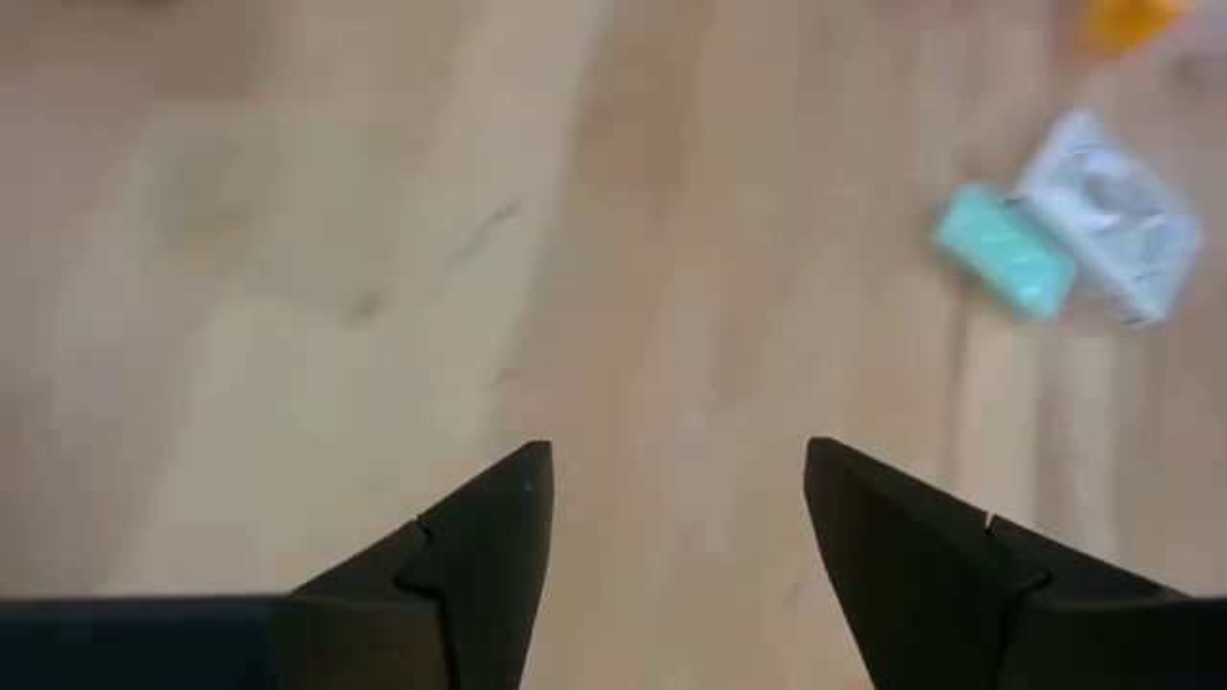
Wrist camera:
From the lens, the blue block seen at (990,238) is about 282 millimeters away.
